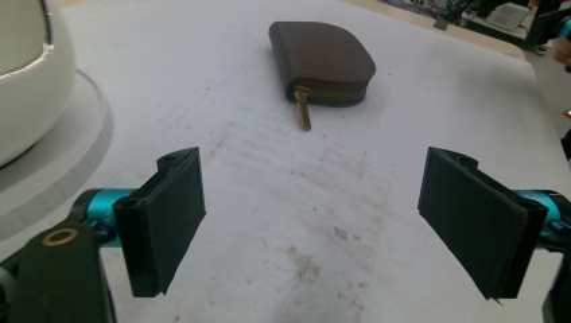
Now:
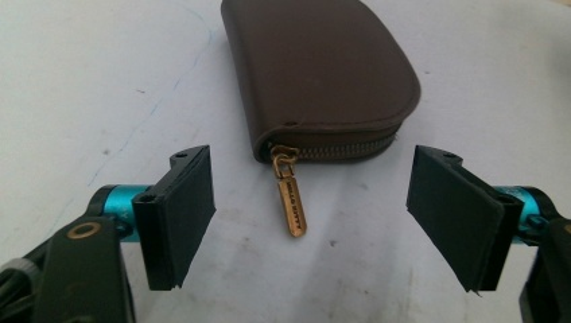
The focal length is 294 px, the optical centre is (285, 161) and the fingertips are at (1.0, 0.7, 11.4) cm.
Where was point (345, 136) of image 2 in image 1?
[334, 85]
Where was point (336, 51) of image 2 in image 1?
[331, 48]
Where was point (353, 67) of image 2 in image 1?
[341, 56]
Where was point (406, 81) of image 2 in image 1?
[368, 63]
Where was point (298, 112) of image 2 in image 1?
[309, 69]
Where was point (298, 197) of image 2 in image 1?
[307, 111]
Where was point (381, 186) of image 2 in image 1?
[354, 119]
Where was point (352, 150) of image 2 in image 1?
[339, 94]
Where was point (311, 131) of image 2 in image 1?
[316, 78]
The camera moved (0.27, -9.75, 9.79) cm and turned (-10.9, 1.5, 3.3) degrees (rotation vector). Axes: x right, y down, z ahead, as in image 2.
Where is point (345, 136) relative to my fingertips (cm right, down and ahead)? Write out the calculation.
Same point in image 1: (334, 85)
Lens distortion: small
With the camera's turn undone = (334, 85) rotated by (10.9, -1.5, -3.3) degrees = (323, 19)
Disparity in y = 19 - 136 = -117 px
Pixels from centre = 19 - 161 = -142 px
Depth = (focal length × move down - pixels from centre × move ahead) / disparity = (294 × (-9.75) - (-142) × 9.79) / (-117) = (-2866.5 - (-1390.18)) / (-117) = -1476.32 / (-117) = 12.6 cm
Right of the camera = (x - centre x) × depth / focal length = (345 - 285) × 12.6 / 294 = 2.6 cm
Down from the camera = (y - centre y) × depth / focal length = (136 - 161) × 12.6 / 294 = -1.1 cm
Offset = (right, down, depth) - fingertips = (2.6, -1.1, 12.6) - (1.0, 0.7, 11.4) = (1.6, -1.8, 1.2) cm
Would closing now pinch that exact spot? no
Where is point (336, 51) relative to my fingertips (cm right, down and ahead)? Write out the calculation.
Same point in image 1: (331, 48)
Lens distortion: small
With the camera's turn undone = (331, 48) rotated by (10.9, -1.5, -3.3) degrees = (318, -24)
Disparity in y = -24 - 51 = -75 px
Pixels from centre = -24 - 161 = -185 px
Depth = (focal length × move down - pixels from centre × move ahead) / disparity = (294 × (-9.75) - (-185) × 9.79) / (-75) = (-2866.5 - (-1811.15)) / (-75) = -1055.35 / (-75) = 14.1 cm
Right of the camera = (x - centre x) × depth / focal length = (336 - 285) × 14.1 / 294 = 2.4 cm
Down from the camera = (y - centre y) × depth / focal length = (51 - 161) × 14.1 / 294 = -5.3 cm
Offset = (right, down, depth) - fingertips = (2.4, -5.3, 14.1) - (1.0, 0.7, 11.4) = (1.4, -6.0, 2.7) cm
Would closing now pinch that exact spot? no
